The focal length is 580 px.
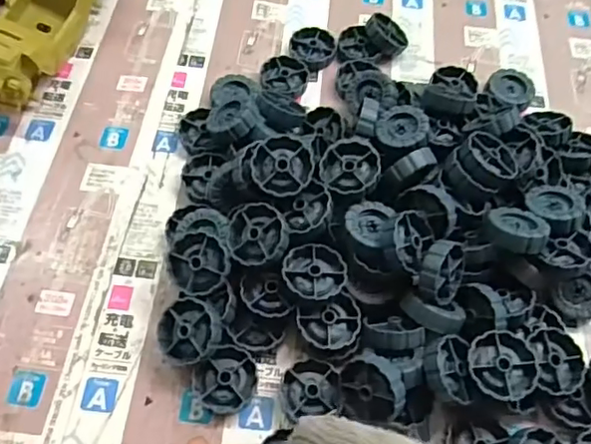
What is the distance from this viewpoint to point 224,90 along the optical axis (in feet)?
1.49

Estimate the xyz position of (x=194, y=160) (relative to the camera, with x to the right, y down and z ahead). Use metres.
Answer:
(-0.074, -0.046, 0.424)

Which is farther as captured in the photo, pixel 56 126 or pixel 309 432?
pixel 56 126

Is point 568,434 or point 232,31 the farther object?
point 232,31

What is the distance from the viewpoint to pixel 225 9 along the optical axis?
51.3 centimetres

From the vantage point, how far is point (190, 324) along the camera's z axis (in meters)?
0.35

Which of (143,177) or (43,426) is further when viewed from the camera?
(143,177)

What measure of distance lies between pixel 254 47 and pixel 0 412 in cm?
33.4

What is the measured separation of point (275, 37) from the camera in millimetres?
501

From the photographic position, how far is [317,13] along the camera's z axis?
520mm

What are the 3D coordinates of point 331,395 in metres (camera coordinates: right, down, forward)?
(0.022, 0.105, 0.349)

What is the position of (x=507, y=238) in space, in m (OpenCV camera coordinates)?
(0.132, 0.010, 0.357)

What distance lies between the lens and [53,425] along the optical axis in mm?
341

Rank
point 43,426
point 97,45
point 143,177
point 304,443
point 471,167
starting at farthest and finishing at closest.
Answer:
point 97,45, point 143,177, point 471,167, point 43,426, point 304,443

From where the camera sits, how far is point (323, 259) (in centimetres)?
36.9

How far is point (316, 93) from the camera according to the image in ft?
1.56

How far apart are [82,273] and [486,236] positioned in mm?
269

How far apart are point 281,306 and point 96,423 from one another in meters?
0.13

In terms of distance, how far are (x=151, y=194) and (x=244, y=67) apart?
0.14m

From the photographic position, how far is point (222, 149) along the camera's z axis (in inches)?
16.70

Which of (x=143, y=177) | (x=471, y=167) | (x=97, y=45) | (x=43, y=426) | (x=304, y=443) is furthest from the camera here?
(x=97, y=45)

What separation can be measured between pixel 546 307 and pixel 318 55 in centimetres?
26.6

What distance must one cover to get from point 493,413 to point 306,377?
115 mm
